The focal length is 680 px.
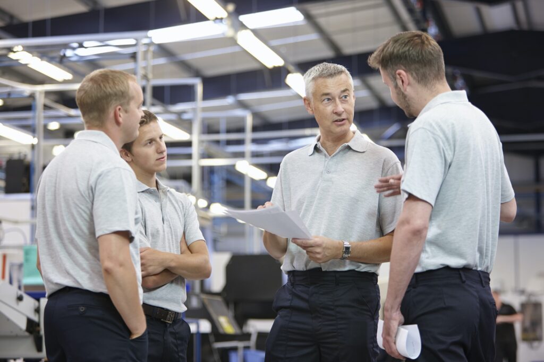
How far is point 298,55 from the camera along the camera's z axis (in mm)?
13570

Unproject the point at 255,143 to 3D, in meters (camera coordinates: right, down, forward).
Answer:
(-0.44, -1.01, 18.27)

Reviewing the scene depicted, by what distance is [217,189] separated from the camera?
18859 millimetres

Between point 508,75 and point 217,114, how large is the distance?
15.8ft

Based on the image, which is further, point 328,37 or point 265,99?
point 265,99

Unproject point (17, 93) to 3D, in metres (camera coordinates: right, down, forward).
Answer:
(-2.47, -0.86, 6.58)

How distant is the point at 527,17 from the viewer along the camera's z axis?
1273 centimetres

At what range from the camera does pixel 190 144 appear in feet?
59.6

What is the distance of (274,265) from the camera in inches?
305

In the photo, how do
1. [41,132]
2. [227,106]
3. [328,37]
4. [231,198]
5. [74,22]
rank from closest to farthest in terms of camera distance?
[41,132] < [74,22] < [328,37] < [227,106] < [231,198]

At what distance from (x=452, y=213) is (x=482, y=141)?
9.8 inches

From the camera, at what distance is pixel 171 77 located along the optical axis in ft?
45.2

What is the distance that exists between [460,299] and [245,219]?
738 mm

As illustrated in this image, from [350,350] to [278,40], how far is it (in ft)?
34.4

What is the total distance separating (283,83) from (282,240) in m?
10.0

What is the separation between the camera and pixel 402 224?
6.59 feet

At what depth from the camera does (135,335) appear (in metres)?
2.01

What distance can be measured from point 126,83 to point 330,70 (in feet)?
2.72

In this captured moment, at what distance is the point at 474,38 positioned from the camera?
11.3m

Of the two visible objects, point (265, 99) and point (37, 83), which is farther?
point (265, 99)

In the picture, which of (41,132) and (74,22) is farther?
(74,22)

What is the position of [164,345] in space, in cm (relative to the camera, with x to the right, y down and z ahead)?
(-39, 60, 247)

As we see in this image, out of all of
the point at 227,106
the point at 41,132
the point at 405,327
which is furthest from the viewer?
the point at 227,106
